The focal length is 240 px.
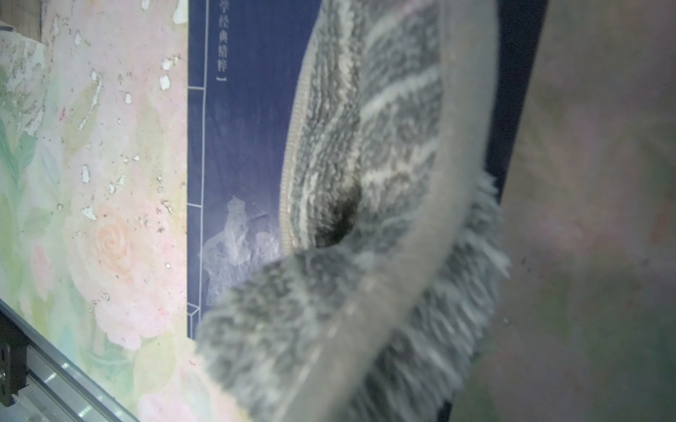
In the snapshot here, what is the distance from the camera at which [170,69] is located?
12.2 cm

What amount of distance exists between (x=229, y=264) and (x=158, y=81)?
0.10 meters

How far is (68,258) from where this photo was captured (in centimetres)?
17.1

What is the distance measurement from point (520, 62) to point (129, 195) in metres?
0.20

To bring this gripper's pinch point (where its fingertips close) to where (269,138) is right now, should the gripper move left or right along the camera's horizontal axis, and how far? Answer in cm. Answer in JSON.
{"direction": "left", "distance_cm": 2.8}

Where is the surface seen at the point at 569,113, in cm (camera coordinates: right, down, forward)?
(7.1, -2.9, 7.2)

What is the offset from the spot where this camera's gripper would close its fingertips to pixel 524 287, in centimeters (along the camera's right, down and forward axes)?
(6.3, -2.8, -1.4)

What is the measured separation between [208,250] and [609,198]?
150mm

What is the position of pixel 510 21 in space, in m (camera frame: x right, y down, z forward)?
(0.054, -0.056, 0.074)

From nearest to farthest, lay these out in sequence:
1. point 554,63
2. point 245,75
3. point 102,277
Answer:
point 554,63 < point 245,75 < point 102,277

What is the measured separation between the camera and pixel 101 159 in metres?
0.15

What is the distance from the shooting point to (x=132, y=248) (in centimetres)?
14.6

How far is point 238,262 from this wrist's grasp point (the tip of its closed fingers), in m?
0.06

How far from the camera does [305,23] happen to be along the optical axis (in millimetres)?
86

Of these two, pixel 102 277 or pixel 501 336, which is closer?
pixel 501 336

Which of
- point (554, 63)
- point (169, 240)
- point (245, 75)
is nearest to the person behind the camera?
point (554, 63)

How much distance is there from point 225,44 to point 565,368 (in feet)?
0.55

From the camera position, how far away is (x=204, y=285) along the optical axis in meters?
0.11

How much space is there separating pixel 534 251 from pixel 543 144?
0.107 ft

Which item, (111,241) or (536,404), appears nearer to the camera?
(536,404)

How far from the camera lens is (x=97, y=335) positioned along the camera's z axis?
0.553 ft

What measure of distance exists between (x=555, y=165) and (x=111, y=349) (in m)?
0.26

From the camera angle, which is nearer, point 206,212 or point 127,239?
point 206,212

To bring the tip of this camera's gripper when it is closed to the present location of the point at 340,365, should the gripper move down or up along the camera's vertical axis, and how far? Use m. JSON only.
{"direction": "up", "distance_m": 0.020}

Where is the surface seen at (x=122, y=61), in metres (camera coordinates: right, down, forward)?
(-0.120, -0.080, 0.132)

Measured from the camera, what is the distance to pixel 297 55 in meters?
0.09

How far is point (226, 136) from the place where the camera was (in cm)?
10.2
